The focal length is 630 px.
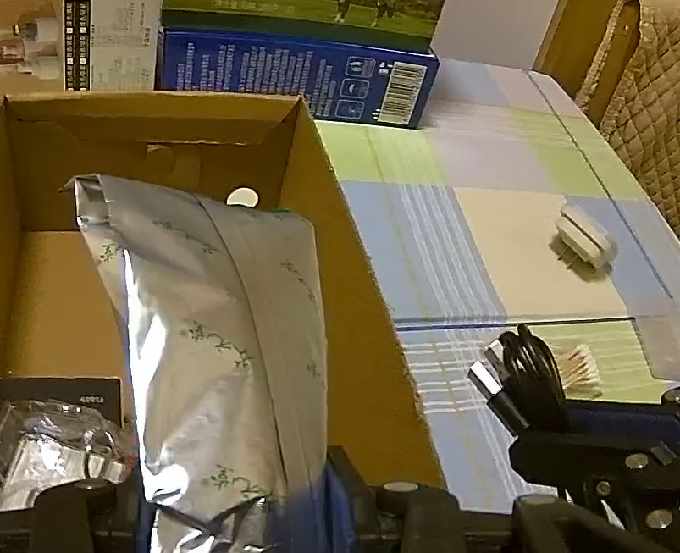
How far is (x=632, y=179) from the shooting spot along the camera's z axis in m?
0.76

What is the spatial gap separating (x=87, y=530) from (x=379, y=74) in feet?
2.01

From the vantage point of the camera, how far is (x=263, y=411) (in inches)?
4.75

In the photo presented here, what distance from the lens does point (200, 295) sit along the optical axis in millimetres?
126

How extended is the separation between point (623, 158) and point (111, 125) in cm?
82.5

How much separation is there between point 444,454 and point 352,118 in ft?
1.27

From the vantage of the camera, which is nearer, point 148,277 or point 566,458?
point 148,277

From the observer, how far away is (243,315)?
129mm

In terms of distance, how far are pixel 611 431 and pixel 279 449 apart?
12.6cm

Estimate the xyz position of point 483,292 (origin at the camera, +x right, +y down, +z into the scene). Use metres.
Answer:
(0.125, 0.013, 0.543)

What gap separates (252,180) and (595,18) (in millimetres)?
670

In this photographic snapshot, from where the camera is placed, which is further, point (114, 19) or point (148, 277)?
point (114, 19)

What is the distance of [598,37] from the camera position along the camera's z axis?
2.858 ft

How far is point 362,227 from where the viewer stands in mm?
561

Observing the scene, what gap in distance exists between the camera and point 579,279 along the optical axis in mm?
591

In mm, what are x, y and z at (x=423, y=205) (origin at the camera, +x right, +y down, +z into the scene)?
(81, -68, 605)

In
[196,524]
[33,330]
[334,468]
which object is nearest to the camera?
[196,524]

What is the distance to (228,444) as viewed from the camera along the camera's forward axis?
0.372 ft

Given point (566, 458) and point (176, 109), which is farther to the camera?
point (176, 109)

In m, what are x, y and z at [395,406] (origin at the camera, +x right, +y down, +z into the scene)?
(0.027, 0.062, 0.299)

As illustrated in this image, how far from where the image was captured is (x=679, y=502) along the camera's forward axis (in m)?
0.14

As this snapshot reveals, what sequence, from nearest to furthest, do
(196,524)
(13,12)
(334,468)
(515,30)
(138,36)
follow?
(196,524), (334,468), (13,12), (138,36), (515,30)

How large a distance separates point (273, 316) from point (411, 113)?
58.3cm
